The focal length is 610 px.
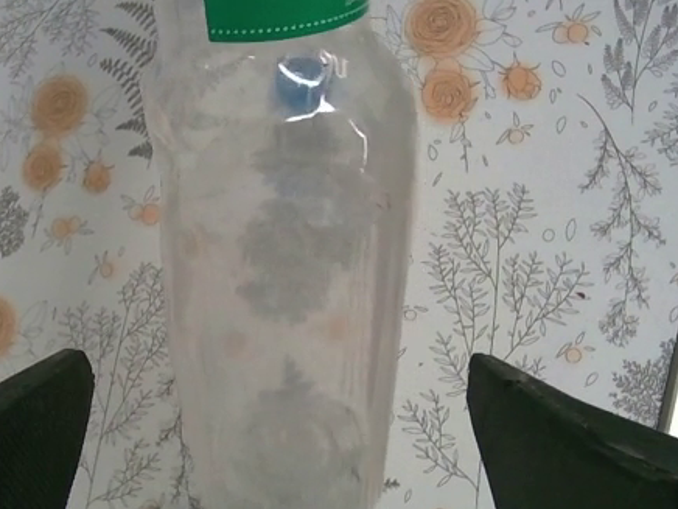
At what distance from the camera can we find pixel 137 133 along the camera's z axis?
36.7 centimetres

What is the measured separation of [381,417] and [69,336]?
0.628ft

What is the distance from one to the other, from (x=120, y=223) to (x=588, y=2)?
289mm

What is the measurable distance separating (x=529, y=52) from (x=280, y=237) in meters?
0.167

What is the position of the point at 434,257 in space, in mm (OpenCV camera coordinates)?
(50, 2, 335)

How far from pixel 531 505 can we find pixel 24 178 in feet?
1.186

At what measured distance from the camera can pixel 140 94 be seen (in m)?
0.370

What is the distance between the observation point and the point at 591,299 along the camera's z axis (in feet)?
1.061

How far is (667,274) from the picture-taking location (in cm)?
32.2

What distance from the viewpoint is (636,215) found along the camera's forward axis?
32.7 cm

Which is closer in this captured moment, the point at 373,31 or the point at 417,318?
the point at 417,318

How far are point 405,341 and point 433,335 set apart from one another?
0.015m

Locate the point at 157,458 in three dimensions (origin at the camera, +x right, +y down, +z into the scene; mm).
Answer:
(-104, 117, 335)

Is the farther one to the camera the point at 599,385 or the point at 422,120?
the point at 422,120

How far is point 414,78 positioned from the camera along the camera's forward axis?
0.352 m

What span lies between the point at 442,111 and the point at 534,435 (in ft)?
0.849

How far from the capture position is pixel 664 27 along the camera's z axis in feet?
1.118

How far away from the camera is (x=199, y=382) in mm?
339

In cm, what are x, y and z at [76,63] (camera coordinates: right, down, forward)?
(-16.8, -12.3, 37.9)

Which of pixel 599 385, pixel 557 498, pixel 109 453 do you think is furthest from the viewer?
pixel 109 453

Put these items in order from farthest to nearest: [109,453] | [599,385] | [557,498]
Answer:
[109,453] → [599,385] → [557,498]

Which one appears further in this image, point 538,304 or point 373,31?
point 373,31

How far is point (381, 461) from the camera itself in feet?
1.055
